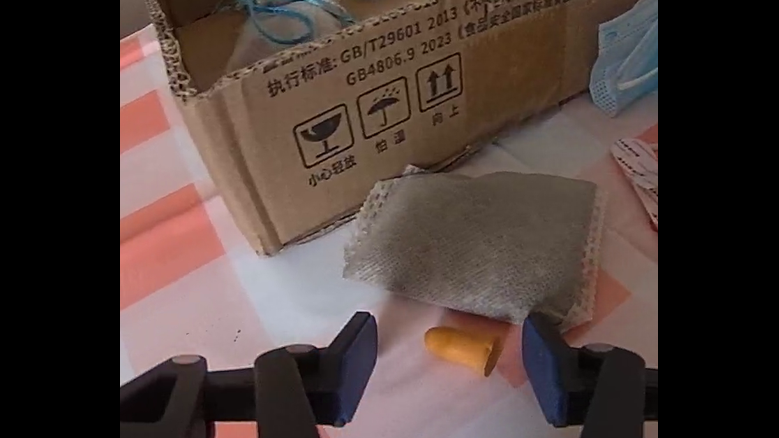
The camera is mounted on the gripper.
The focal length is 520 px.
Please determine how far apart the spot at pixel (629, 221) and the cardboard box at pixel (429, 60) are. About 9.9 cm.
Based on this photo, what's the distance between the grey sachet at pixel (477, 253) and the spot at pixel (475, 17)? roughly 8.5 cm
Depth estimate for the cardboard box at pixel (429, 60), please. Depth: 17.9 cm.
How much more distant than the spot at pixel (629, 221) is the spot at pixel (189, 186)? The spot at pixel (189, 186) is farther by 4.9 cm.
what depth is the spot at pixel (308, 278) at Close to 19.3 cm.
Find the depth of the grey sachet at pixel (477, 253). 17.1 cm, roughly.
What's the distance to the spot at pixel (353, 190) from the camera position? Estimated at 19.9 cm.
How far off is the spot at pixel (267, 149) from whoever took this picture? I'd say 16.6 cm.
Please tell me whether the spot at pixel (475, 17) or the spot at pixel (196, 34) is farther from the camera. It would be the spot at pixel (196, 34).
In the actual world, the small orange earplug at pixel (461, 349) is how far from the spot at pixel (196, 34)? It comes to 29.0 cm.
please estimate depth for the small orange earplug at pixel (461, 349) 15.6 cm.
